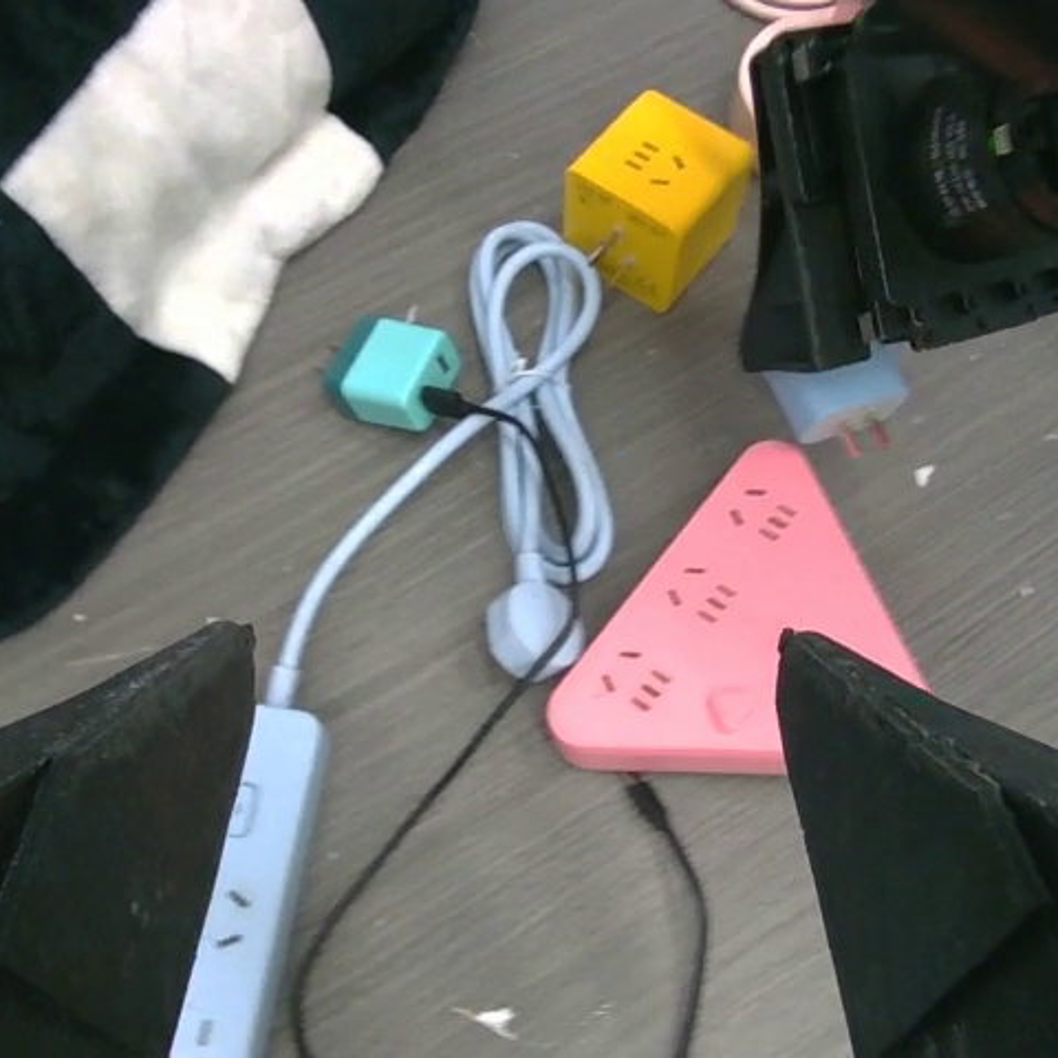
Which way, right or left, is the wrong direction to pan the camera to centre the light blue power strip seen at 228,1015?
Right

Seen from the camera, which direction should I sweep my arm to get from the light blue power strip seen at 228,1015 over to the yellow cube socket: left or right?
Right

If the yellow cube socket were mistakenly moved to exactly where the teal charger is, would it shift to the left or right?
Left

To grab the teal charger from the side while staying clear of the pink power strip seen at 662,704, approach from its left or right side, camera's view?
Left

